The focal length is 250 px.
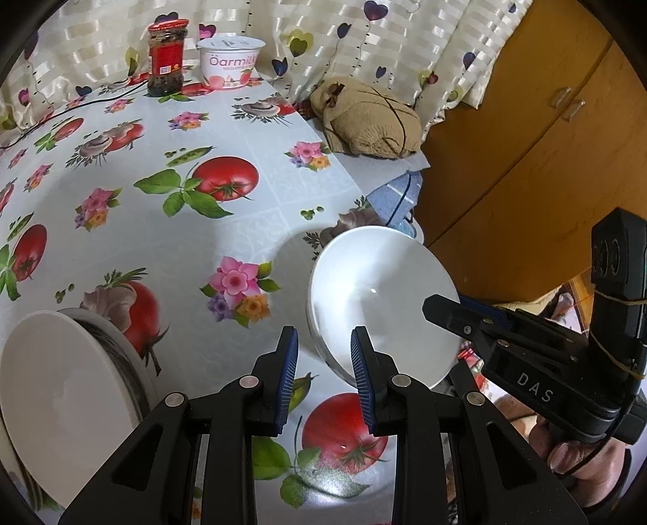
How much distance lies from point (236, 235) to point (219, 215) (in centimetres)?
2.7

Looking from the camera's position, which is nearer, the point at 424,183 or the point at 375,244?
the point at 375,244

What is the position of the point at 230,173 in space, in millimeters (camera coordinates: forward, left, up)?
(225, 91, 98)

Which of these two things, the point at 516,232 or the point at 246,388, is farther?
the point at 516,232

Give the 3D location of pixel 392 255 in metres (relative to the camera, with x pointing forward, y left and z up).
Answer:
(0.176, -0.051, 0.011)

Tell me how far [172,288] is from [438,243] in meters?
0.958

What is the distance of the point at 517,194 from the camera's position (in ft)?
1.877

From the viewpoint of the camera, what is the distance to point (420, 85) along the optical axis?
56.5cm

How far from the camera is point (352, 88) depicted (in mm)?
471

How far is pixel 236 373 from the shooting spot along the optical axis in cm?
15.0

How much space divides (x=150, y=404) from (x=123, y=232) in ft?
0.486

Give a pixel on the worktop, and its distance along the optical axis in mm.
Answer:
(251,242), 198 mm

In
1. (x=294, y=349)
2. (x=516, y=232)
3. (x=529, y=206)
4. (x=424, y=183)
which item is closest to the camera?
(x=294, y=349)

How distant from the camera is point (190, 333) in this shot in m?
0.151

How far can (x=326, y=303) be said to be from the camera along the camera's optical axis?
15.6 cm

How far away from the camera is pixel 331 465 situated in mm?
137

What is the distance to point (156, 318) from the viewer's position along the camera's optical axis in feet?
0.482

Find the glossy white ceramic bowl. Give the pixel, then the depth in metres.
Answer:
(384, 306), 0.185 metres

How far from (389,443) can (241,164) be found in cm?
29.3
